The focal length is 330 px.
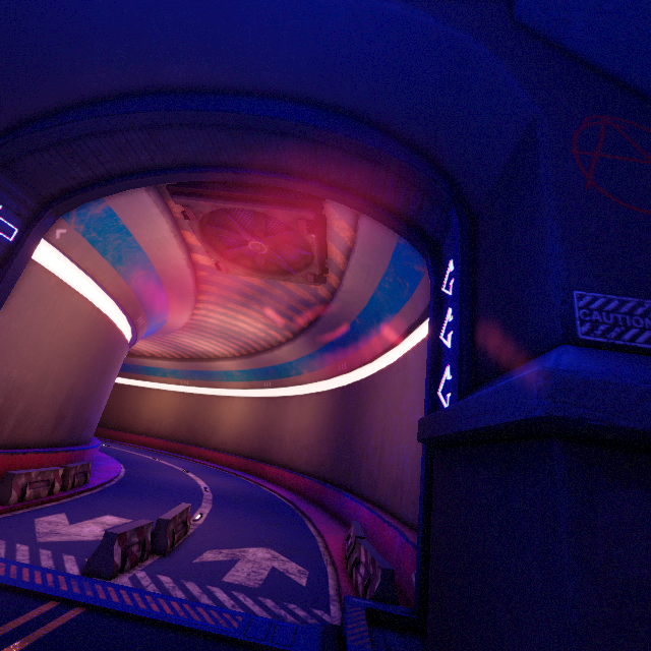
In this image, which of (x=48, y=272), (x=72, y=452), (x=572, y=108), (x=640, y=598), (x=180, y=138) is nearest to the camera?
(x=640, y=598)

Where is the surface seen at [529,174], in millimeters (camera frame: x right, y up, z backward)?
(3133, 2320, -5000)

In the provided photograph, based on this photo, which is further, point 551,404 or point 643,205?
point 643,205

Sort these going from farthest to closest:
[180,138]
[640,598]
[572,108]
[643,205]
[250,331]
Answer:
1. [250,331]
2. [180,138]
3. [572,108]
4. [643,205]
5. [640,598]

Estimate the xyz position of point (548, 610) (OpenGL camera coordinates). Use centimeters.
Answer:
(182, -233, -266)

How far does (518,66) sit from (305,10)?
4.79 metres

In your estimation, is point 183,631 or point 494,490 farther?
point 183,631

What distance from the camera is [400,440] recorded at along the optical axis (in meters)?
12.8

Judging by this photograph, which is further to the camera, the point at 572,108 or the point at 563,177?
the point at 572,108

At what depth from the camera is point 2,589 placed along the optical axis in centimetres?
575

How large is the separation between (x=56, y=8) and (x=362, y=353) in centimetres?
1725

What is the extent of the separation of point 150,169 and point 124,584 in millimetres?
11713

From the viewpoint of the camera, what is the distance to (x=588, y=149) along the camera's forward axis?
4.66 m

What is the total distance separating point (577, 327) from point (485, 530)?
2.62 metres

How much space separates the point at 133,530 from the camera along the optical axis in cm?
757

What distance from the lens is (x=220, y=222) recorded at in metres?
14.1

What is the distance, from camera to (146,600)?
6062 mm

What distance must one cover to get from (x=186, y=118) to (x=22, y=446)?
13.5 meters

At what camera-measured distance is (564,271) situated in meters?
3.95

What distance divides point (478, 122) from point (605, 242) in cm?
374

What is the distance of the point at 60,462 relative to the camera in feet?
46.9

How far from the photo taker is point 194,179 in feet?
37.3

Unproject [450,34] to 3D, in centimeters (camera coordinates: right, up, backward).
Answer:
(227, 532, -594)
